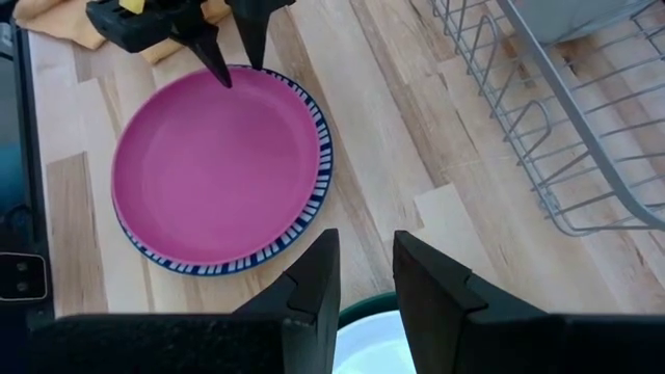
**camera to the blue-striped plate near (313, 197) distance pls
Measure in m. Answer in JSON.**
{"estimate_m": 0.305}

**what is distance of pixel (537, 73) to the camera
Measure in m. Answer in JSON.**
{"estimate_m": 0.369}

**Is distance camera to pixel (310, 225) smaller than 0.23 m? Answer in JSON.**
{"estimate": false}

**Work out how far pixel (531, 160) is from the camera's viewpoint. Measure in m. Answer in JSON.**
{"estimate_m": 0.338}

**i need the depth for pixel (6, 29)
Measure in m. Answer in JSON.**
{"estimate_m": 0.428}

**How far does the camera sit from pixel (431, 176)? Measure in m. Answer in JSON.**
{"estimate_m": 0.341}

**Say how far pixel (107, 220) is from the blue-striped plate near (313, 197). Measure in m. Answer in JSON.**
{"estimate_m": 0.220}

